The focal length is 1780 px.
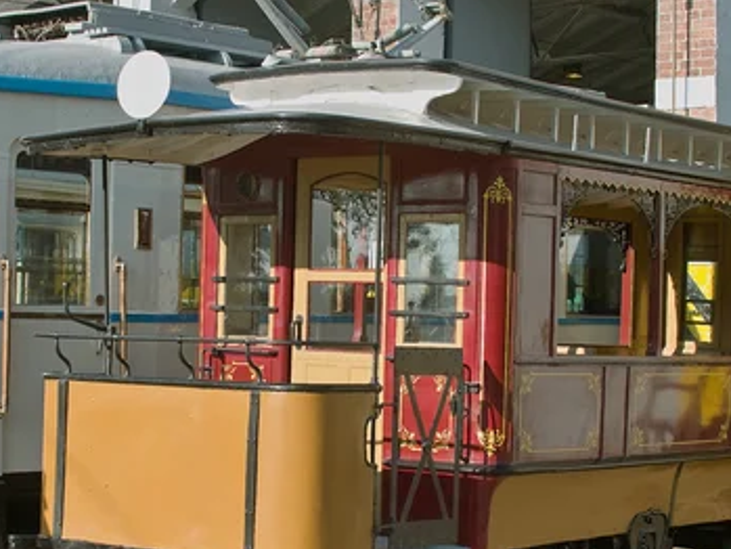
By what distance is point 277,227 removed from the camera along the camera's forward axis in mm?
9449

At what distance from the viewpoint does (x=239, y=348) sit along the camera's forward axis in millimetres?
9646

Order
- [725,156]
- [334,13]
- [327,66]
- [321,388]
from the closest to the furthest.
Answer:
[321,388] < [327,66] < [725,156] < [334,13]

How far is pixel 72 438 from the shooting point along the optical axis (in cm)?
853

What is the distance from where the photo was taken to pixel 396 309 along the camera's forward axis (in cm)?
887

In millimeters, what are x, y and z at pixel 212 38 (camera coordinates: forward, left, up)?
(12458, 1066, 1643)

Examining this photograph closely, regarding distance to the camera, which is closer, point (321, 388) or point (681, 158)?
point (321, 388)

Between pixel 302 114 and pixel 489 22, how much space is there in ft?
43.8

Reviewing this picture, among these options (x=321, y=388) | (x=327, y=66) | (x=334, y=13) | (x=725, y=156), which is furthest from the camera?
(x=334, y=13)

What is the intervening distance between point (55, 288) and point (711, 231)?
4.01 meters

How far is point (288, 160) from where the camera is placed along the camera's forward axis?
9433 mm

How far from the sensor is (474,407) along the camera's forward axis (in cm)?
870

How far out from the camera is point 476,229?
873 centimetres

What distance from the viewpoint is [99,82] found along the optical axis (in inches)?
420

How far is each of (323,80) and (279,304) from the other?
47.9 inches

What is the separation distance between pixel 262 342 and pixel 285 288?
43.8 inches

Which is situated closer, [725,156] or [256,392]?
[256,392]

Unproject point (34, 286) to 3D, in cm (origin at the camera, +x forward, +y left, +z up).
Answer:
(1033, 192, -7)

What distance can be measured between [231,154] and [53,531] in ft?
7.51

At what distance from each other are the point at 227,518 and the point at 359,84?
245 centimetres

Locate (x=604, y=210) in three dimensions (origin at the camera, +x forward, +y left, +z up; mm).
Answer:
(10284, -1375, 368)

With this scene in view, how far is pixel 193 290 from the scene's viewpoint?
11.2m

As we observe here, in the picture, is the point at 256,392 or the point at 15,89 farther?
the point at 15,89
